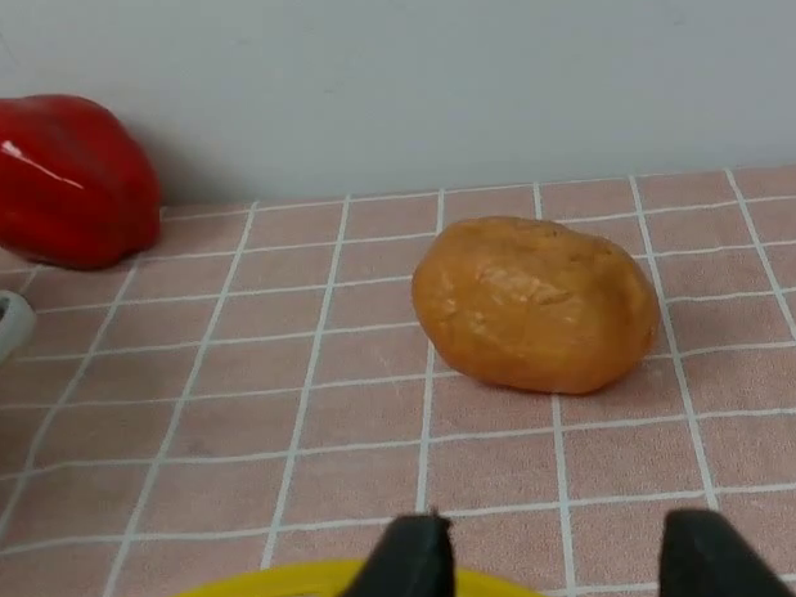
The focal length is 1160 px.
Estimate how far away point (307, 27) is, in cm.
51.8
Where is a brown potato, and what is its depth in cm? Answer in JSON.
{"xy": [536, 308], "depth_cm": 36.7}
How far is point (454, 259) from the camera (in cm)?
38.3
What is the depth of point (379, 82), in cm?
53.2
